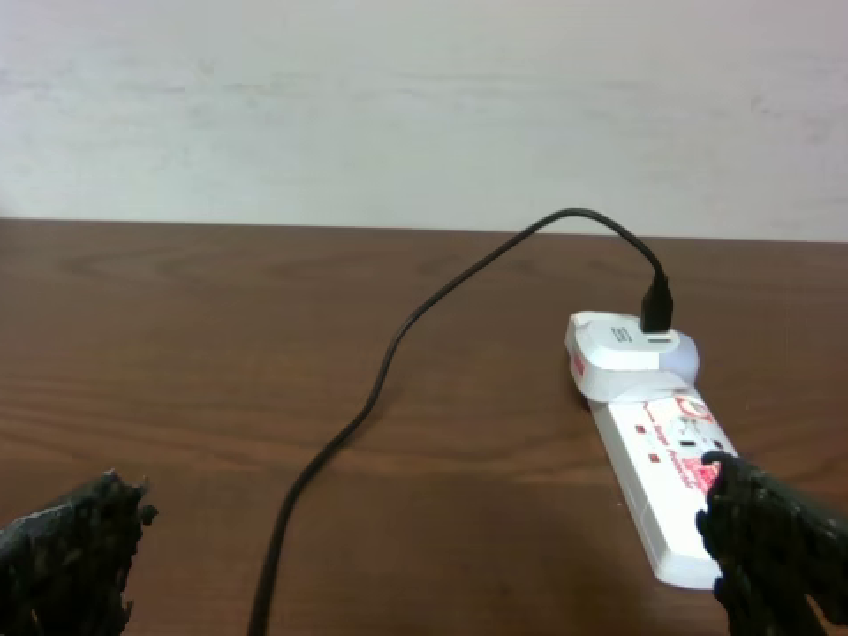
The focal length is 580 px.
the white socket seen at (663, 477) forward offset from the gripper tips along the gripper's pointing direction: 16.1 cm.
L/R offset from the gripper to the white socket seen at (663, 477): Right: 13.1 cm.
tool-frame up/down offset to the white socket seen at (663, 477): Down: 12.6 cm.
